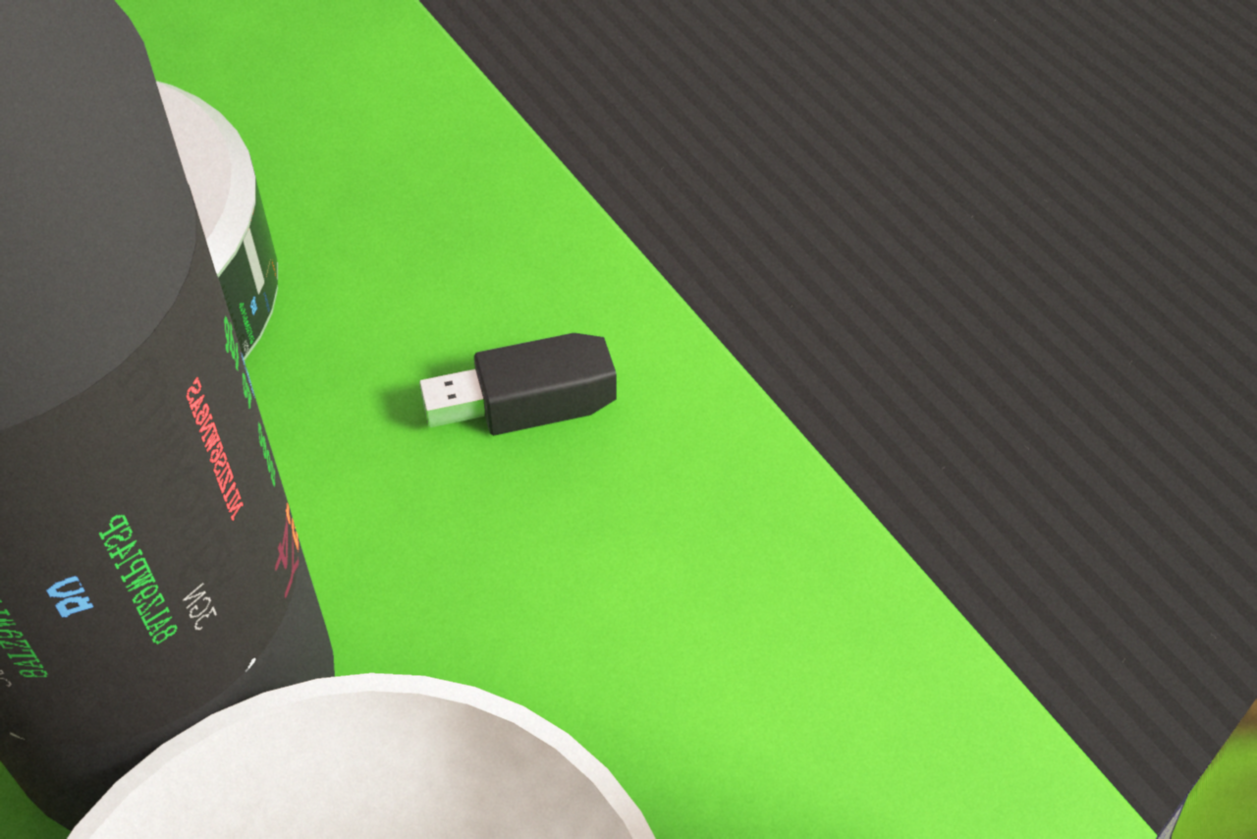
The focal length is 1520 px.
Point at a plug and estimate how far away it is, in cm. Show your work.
Pixel: (526, 384)
Opposite edges: (424, 406), (614, 367)
Size in the image = sqrt((614 - 424)**2 + (406 - 367)**2) = 194 px
True size ~ 3.9 cm
Depth = focal length * true size / size in the image = 1520 * 3.9 / 194 = 30.6 cm
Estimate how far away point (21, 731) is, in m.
0.23
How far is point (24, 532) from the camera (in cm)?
18.6
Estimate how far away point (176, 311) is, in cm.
18.4
